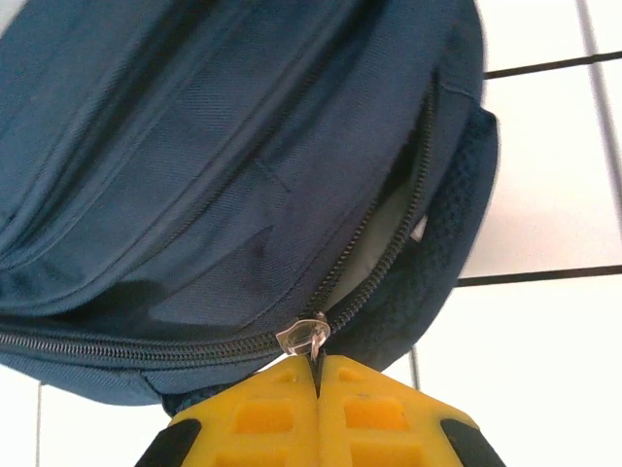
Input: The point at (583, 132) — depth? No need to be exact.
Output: About 178 millimetres
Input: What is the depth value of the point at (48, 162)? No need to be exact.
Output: About 125 millimetres
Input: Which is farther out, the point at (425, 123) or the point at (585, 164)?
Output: The point at (585, 164)
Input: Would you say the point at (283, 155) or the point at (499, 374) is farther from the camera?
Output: The point at (499, 374)
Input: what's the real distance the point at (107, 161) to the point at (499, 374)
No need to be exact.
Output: About 181 millimetres
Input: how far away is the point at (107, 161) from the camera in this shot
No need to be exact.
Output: About 130 millimetres
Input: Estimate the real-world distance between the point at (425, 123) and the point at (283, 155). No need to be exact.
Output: About 56 millimetres
